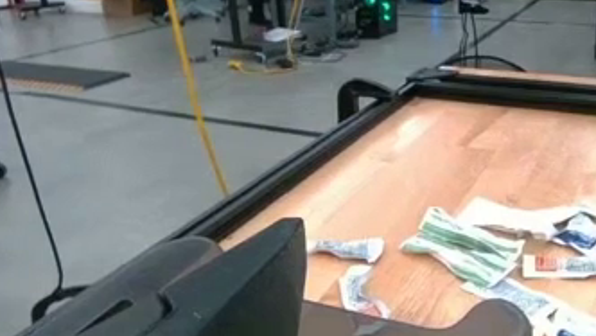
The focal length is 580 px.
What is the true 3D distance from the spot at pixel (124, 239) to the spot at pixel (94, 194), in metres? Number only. 0.458
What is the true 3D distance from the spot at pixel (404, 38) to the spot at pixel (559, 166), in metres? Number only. 4.452
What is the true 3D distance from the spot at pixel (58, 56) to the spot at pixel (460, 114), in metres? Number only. 4.593
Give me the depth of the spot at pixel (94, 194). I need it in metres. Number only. 2.575
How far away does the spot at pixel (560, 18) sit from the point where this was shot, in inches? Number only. 163.4
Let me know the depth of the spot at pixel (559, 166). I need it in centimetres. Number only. 54.5
